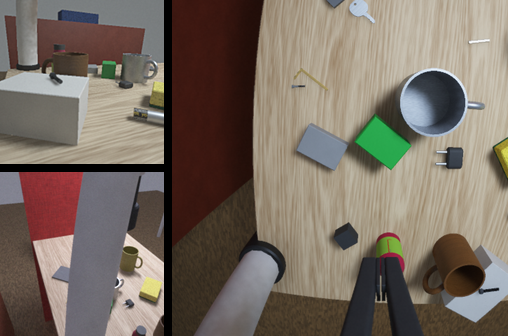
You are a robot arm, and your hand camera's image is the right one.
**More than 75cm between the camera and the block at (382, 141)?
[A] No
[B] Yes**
[A] No

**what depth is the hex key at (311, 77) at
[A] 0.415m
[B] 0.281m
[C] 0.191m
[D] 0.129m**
[A] 0.415m

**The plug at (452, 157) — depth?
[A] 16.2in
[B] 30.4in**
[A] 16.2in

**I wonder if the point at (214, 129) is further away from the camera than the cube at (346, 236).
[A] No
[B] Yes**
[B] Yes

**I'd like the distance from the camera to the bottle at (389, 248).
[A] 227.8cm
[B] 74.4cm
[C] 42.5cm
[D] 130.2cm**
[C] 42.5cm

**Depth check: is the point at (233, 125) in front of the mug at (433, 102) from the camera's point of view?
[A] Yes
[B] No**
[B] No

